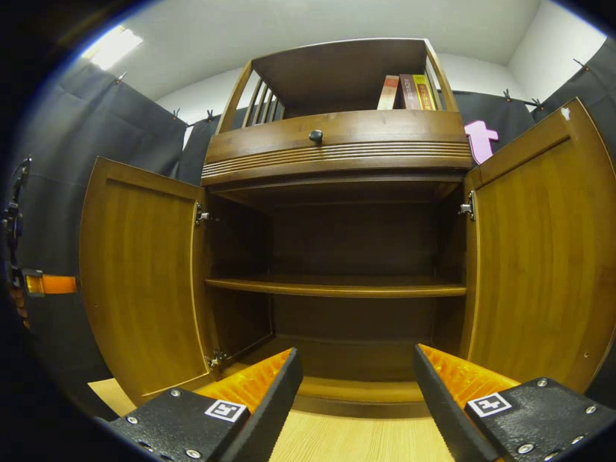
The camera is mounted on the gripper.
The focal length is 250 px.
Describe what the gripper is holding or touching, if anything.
The gripper is open and isn't holding anything.
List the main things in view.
Wooden cabinet, books, pink object, dark curtains, ceiling light, gripper fingers
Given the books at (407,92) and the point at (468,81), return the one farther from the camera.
the point at (468,81)
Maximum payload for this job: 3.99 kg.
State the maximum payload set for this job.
3.99 kg
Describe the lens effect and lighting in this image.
Strong fisheye distortion, dark corners, indoor lighting
